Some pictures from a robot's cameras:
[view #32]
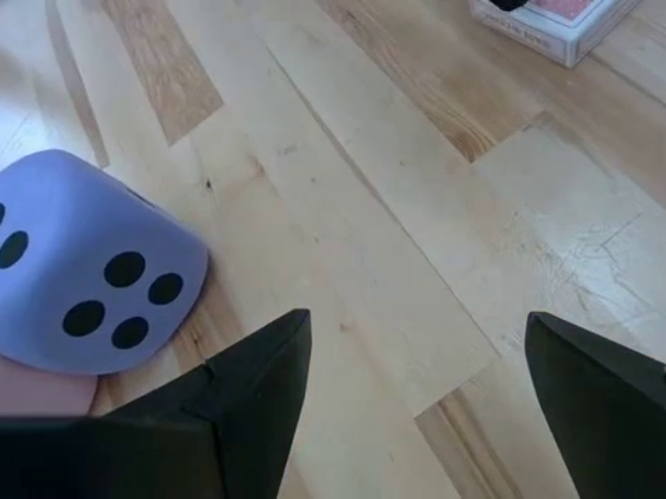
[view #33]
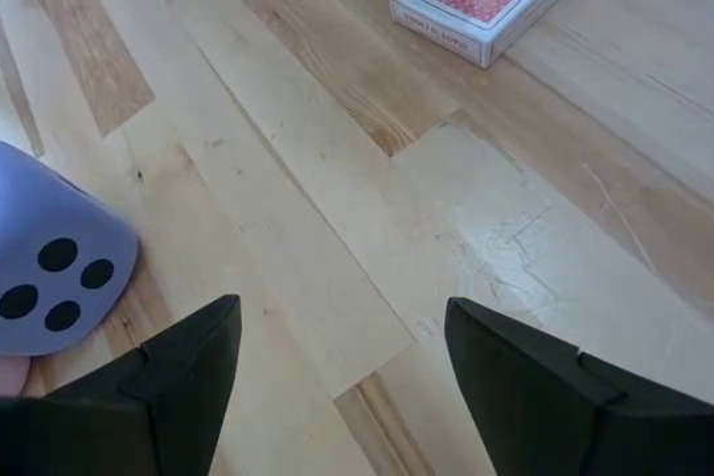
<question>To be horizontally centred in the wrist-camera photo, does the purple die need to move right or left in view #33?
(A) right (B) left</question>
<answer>(A) right</answer>
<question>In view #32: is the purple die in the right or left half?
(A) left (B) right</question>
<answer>(A) left</answer>
